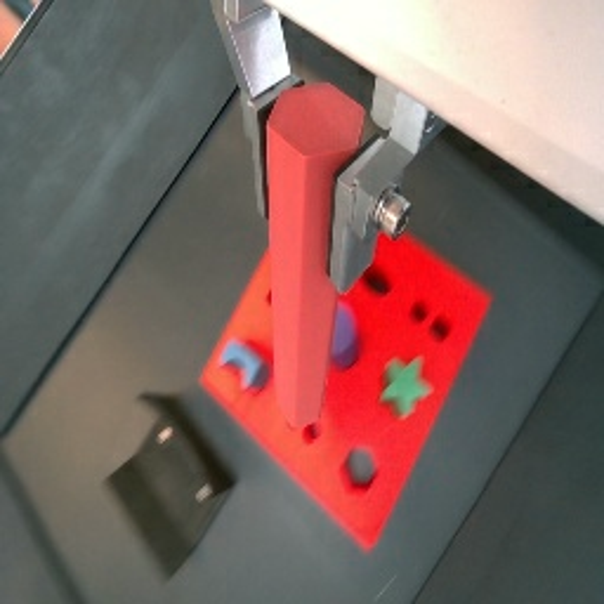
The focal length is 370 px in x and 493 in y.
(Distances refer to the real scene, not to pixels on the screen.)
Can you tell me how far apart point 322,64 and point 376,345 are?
0.315 m

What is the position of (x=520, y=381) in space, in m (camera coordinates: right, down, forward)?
(0.250, 0.066, 0.405)

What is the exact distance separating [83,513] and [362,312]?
413 millimetres

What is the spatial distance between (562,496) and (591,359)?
0.372ft

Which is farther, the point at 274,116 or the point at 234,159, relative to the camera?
the point at 234,159

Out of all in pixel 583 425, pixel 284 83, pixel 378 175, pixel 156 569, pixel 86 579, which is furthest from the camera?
pixel 86 579

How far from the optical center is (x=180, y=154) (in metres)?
0.524

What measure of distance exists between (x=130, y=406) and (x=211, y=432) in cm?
11.9

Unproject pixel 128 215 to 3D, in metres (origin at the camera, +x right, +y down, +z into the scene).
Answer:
(-0.234, -0.091, 0.516)

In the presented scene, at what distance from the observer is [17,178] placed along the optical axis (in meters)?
0.461

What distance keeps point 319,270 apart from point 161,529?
399 millimetres

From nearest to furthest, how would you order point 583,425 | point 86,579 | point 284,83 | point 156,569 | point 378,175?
point 378,175
point 284,83
point 583,425
point 156,569
point 86,579

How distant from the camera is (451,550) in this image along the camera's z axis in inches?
15.07

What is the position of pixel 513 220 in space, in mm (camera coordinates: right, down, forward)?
(259, -73, 434)

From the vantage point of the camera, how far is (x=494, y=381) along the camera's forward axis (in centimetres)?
41.0

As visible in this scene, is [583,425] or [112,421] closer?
[583,425]

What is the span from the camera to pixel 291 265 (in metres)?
0.143

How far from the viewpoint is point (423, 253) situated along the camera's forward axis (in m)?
0.400

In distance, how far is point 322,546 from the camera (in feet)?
1.372

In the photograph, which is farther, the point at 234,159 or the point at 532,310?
the point at 234,159

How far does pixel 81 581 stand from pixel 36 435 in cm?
16.3

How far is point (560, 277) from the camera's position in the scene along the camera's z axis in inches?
16.30

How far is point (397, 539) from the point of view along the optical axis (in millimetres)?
404
